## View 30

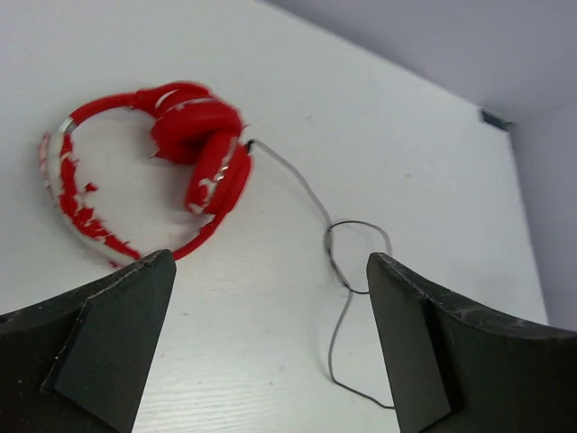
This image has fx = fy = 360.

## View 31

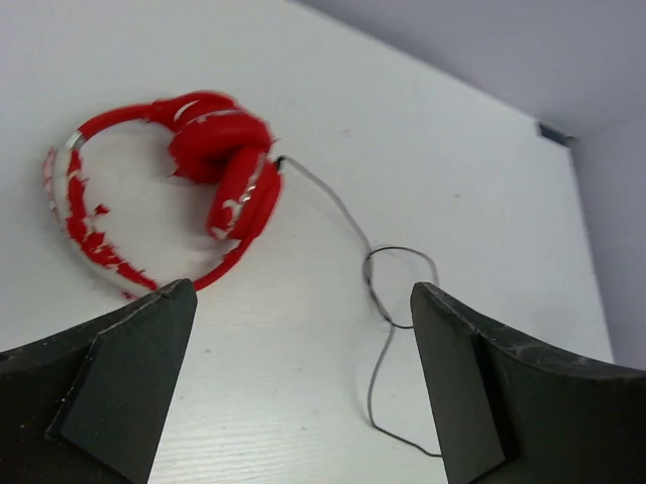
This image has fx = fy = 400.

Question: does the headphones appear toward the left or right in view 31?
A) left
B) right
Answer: A)

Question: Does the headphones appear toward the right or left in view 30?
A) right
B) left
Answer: B)

